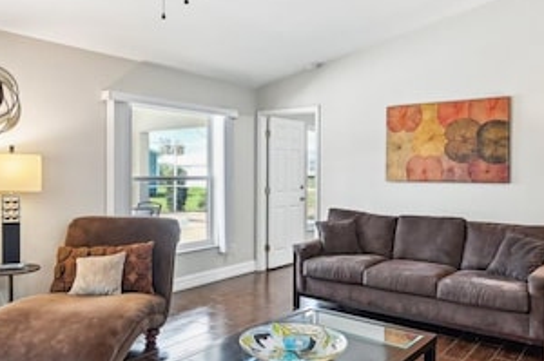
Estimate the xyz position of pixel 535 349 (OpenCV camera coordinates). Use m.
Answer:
(1.88, 1.20, 3.57)

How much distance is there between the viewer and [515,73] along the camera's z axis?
14.3 ft

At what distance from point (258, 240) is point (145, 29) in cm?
307

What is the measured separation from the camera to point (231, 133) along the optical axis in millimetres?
5758

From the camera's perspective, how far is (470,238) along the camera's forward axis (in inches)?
167

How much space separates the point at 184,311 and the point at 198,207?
4.78 ft

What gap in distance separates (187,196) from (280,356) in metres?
3.67

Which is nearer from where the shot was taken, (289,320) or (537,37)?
(289,320)

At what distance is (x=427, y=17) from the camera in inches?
183

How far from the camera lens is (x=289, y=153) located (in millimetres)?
6523

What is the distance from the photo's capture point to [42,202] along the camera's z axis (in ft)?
13.2

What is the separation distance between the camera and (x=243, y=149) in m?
6.00

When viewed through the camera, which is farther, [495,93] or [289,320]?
[495,93]

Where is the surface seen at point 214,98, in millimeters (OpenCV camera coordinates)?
(-657, -934, 5580)

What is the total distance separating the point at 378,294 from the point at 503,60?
7.75ft

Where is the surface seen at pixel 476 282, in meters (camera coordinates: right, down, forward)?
(1.49, 0.74, 3.64)

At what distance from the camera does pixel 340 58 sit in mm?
5457

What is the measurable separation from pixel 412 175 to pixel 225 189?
208 cm

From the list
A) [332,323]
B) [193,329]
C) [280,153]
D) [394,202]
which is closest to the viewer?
[332,323]

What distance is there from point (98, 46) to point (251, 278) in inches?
120

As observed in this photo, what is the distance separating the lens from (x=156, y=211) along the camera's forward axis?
5.10 m

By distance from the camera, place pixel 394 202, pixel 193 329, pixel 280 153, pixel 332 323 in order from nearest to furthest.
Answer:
1. pixel 332 323
2. pixel 193 329
3. pixel 394 202
4. pixel 280 153

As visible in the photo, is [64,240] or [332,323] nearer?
[332,323]
